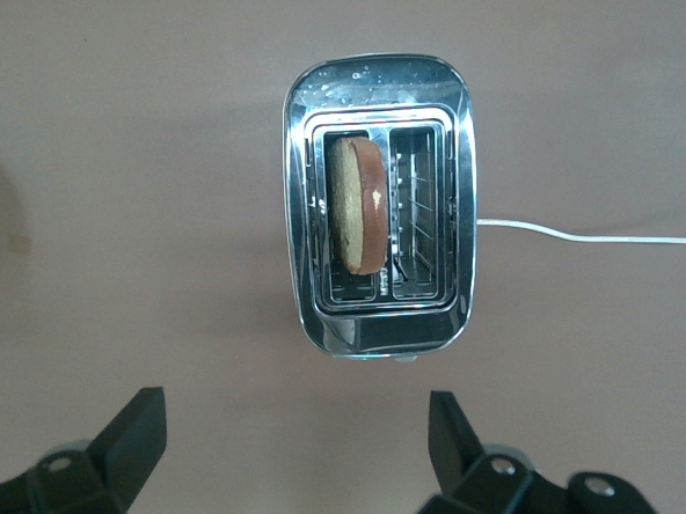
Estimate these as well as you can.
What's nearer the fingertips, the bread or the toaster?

bread

